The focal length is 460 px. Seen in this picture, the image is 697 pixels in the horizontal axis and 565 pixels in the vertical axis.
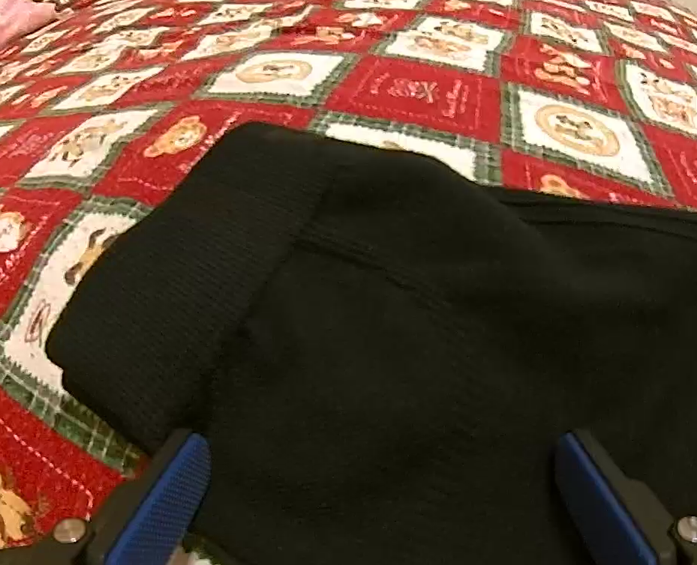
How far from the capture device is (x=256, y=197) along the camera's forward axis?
0.146 meters

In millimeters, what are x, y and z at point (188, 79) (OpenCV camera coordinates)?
(-117, -147, 296)

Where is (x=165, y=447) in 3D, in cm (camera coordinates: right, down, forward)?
(-4.5, 3.9, 10.0)

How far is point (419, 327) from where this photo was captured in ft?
0.393

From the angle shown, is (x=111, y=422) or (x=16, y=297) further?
(x=16, y=297)

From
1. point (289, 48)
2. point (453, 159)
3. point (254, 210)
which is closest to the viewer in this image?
point (254, 210)

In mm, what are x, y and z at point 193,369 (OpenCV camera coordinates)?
(-41, 22, 115)

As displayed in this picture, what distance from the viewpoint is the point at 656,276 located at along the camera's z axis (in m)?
0.119

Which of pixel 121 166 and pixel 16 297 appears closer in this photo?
pixel 16 297

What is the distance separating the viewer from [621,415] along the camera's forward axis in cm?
10.1

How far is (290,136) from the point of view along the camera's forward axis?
16.6 cm

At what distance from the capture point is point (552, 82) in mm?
282

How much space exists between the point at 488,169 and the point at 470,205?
69 millimetres

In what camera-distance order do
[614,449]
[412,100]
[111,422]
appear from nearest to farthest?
[614,449]
[111,422]
[412,100]

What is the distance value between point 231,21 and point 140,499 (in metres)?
0.499

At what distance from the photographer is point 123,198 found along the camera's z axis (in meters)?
0.191

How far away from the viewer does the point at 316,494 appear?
0.104 m

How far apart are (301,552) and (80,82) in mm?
430

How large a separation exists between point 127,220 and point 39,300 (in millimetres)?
51

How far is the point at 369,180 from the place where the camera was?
5.78 inches

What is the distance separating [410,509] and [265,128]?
14.3 centimetres

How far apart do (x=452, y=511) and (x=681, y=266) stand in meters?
0.105

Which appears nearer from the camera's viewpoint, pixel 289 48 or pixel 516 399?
pixel 516 399
